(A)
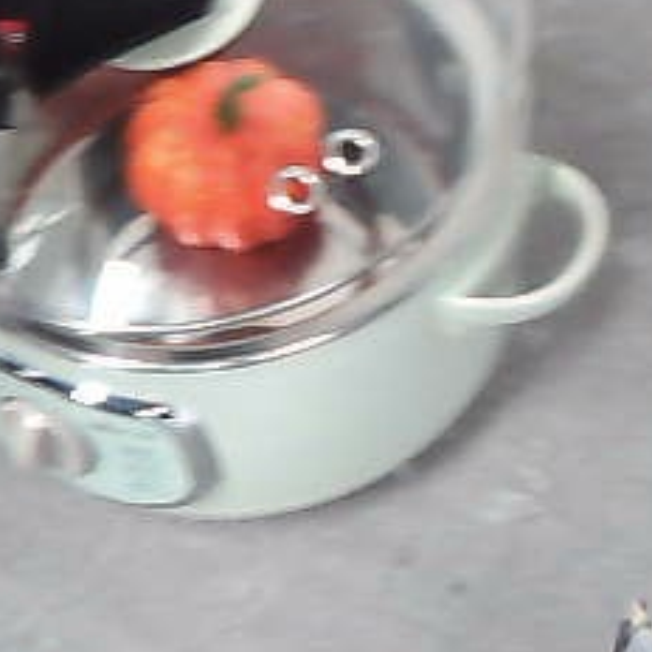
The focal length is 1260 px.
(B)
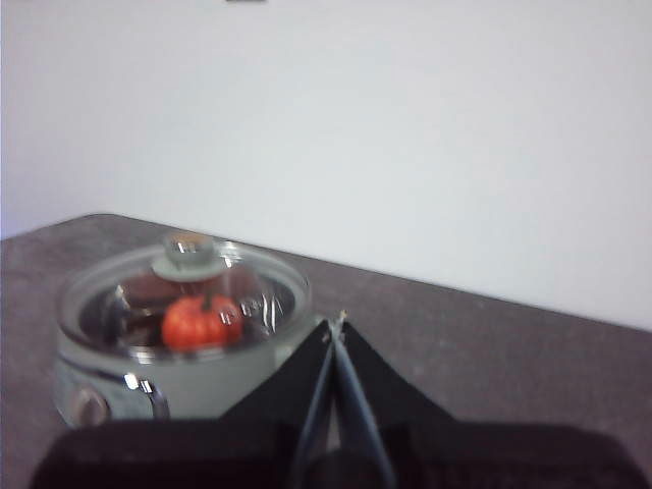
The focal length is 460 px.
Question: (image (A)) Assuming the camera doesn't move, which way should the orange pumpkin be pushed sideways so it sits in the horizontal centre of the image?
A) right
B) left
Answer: A)

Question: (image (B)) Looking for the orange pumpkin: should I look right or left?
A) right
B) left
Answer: B)

